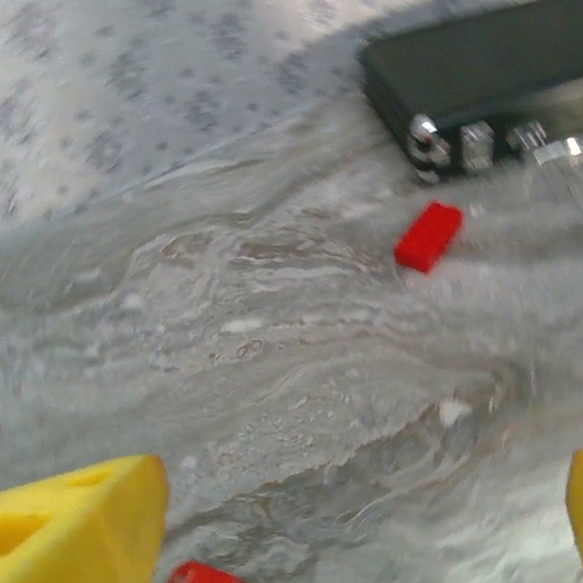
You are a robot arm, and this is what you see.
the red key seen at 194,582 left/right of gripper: left
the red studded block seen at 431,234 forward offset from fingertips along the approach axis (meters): 0.334
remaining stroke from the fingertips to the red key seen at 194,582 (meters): 0.119
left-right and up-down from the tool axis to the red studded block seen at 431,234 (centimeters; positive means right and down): [5.6, 7.1]
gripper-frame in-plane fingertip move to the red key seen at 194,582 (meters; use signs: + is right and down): [-0.094, 0.203]
